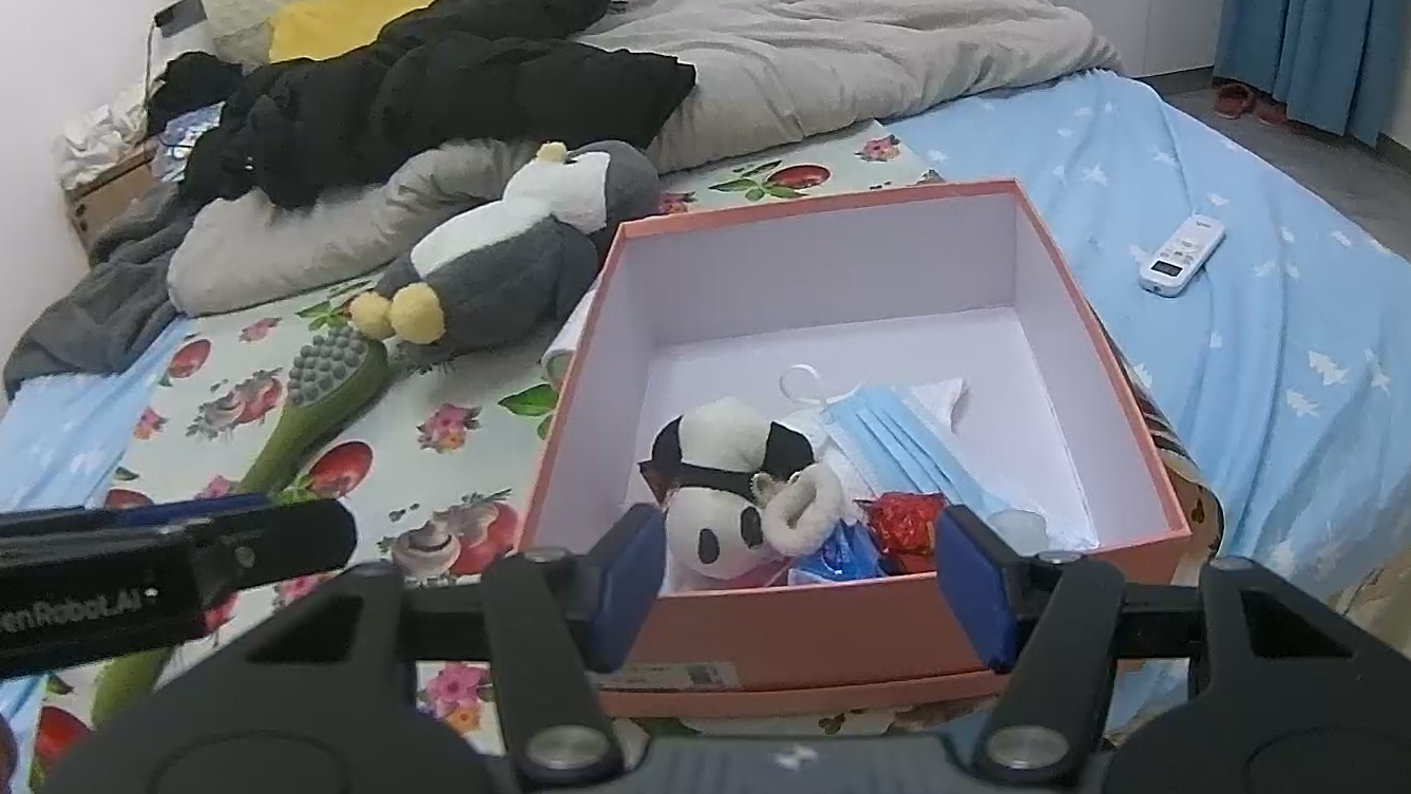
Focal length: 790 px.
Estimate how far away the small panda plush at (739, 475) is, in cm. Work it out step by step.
Real size ~ 9.9 cm
Edges: (712, 402), (770, 558)
Size in pixels = sqrt((770 - 712)**2 + (558 - 402)**2) = 166 px
Distance = focal length * real size / size in pixels = 790 * 9.9 / 166 = 47.1 cm
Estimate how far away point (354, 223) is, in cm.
82.1
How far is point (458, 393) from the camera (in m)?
0.637
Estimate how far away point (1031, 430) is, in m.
0.527
